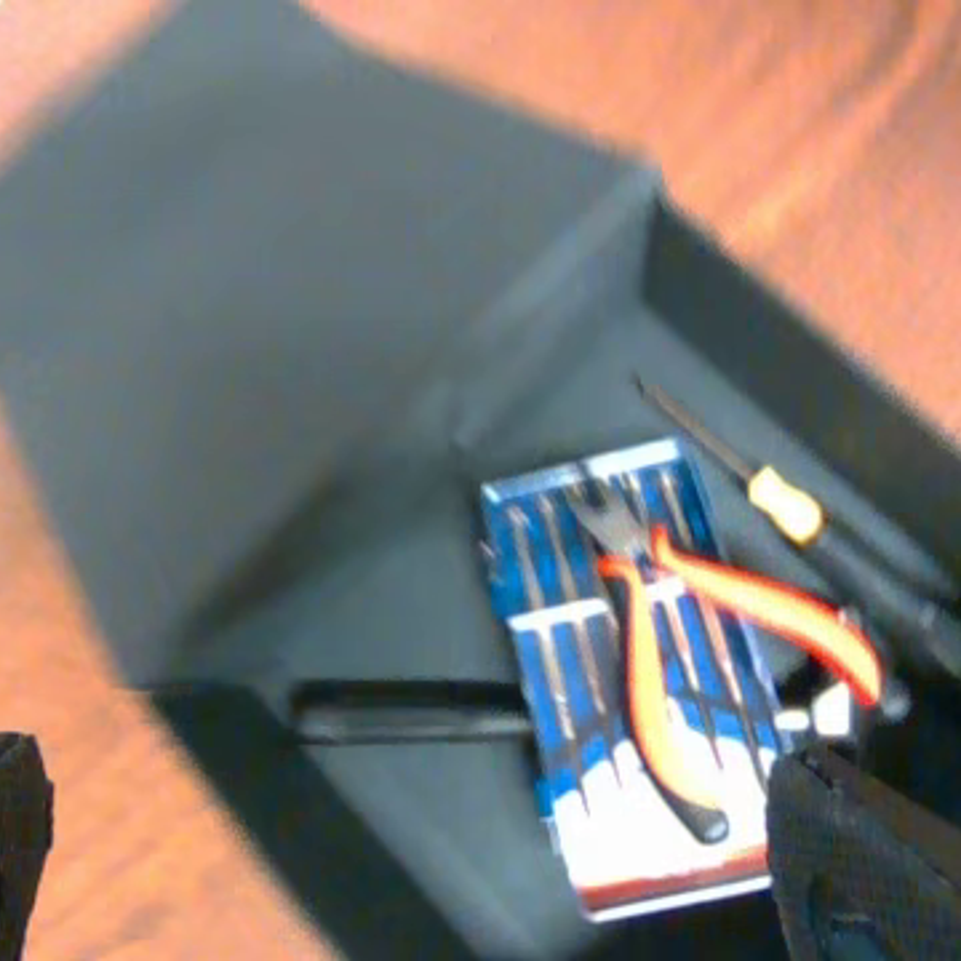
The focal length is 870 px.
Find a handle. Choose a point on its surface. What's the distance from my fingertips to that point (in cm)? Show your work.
Where the fingertips would meet: pixel (403, 788), depth ≈ 9.5 cm
Handle: pixel (687, 796), depth ≈ 24.8 cm
Forward = object depth − fingertip depth = 24.8 − 9.5 = 15.3 cm
Right of the fingertips ≈ 8.0 cm
Down from the fingertips ≈ 5.7 cm
Total distance = √(forward² + right² + down²) = √(15.3² + 8.0² + 5.7²) = 18.2 cm
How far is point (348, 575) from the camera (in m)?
0.301
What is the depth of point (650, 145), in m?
0.326
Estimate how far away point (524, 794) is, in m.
0.285
